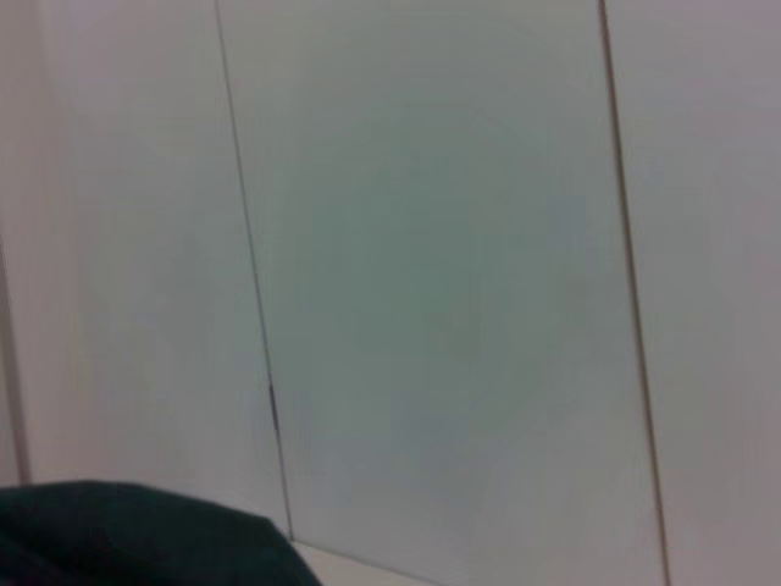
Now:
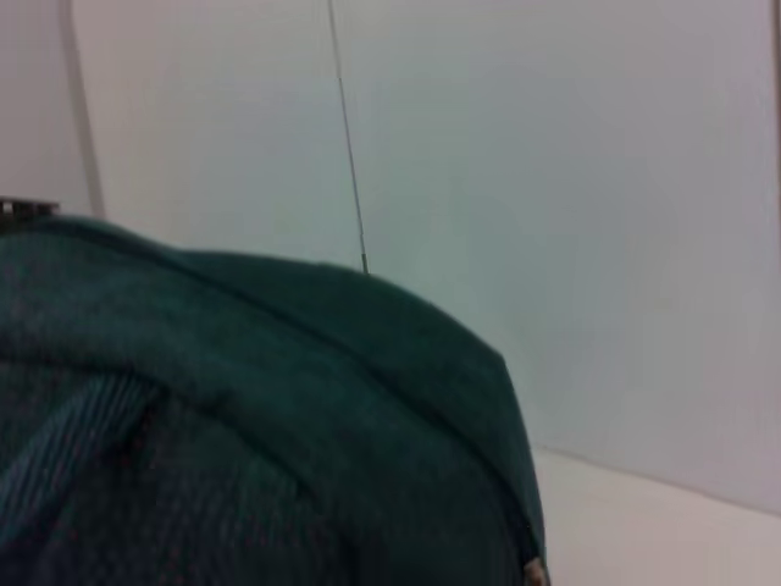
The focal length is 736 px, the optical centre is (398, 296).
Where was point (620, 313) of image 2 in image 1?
[506, 447]
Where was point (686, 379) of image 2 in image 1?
[568, 512]
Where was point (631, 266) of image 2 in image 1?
[513, 404]
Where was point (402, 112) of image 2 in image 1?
[303, 252]
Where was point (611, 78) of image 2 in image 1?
[486, 233]
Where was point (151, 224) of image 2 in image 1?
[59, 347]
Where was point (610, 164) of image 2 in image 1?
[489, 309]
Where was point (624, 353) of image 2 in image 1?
[512, 486]
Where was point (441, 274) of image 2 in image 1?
[342, 406]
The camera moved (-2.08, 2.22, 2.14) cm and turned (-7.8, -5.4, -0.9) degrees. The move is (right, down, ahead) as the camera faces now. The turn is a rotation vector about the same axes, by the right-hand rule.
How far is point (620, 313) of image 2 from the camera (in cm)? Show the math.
Match in image 1: (506, 447)
Lens distortion: small
With the camera's turn undone = (506, 447) rotated by (7.8, 5.4, 0.9) degrees = (574, 349)
Parallax in x = 574 - 620 = -46 px
Pixels from centre = 574 - 398 = 176 px
Depth = (focal length × move right - pixels from centre × move ahead) / parallax = (736 × (-2.08) - 176 × 2.14) / (-46) = (-1530.88 - 376.64) / (-46) = -1907.52 / (-46) = 41.5 cm
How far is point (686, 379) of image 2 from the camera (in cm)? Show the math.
Match in image 1: (568, 512)
Lens distortion: small
With the camera's turn undone = (568, 512) rotated by (7.8, 5.4, 0.9) degrees = (634, 414)
Parallax in x = 634 - 686 = -52 px
Pixels from centre = 634 - 398 = 236 px
Depth = (focal length × move right - pixels from centre × move ahead) / parallax = (736 × (-2.08) - 236 × 2.14) / (-52) = (-1530.88 - 505.04) / (-52) = -2035.92 / (-52) = 39.2 cm
